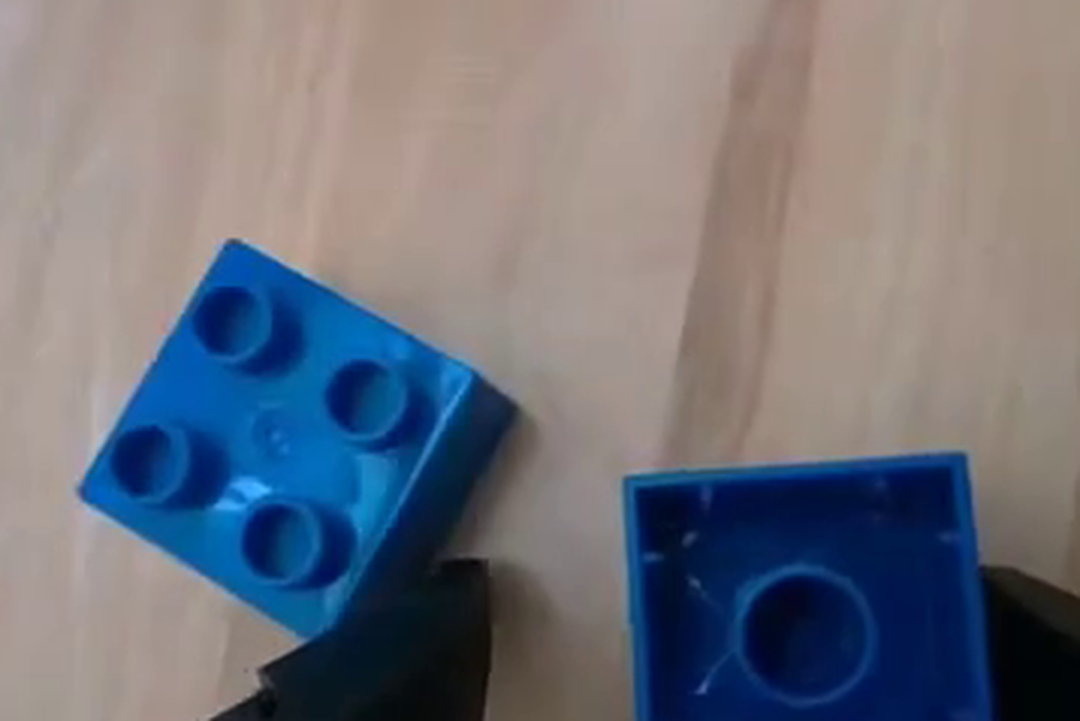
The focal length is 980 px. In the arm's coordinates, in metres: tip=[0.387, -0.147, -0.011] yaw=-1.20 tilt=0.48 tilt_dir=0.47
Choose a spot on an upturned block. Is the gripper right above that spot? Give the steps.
Upturned block: pixel (810, 641)
Where the gripper would land: (731, 623)
Offset right in the image ≈ 0.006 m
Offset up in the image ≈ -0.001 m
Image right, in the arm's axes = (cos(yaw), sin(yaw)) = (cos(-1.20), sin(-1.20)) = (0.362, -0.932)
Image up, in the arm's axes = (-sin(yaw), cos(yaw)) = (0.932, 0.362)
Move = offset right × image right + offset up × image up = 0.006 × (0.362, -0.932) + (-0.001) × (0.932, 0.362) = (0.001, -0.006) m
New position = tip + move = (0.387, -0.147) + (0.001, -0.006) = (0.388, -0.153) m
Distance to move = √(0.001² + (-0.006)²) = 0.006 m
Lined up (within 0.02 m)? 0.006 < 0.02, so yes
